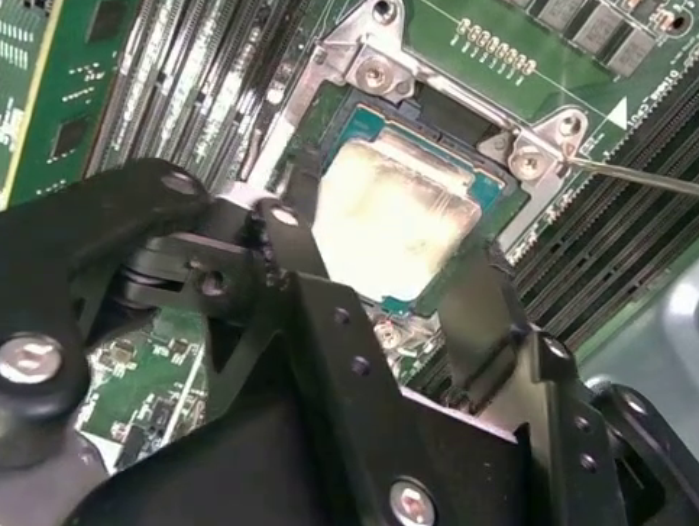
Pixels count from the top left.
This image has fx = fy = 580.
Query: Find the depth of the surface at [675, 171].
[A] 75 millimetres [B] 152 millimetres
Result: B
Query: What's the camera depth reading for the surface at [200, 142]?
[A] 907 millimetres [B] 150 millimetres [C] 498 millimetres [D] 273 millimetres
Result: B
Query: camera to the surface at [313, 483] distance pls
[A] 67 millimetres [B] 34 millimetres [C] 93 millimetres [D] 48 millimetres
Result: A
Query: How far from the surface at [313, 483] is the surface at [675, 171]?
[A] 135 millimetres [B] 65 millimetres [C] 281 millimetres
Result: A
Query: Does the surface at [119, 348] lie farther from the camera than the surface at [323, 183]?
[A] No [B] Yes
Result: B
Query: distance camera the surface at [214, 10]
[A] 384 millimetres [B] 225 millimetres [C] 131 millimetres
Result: C
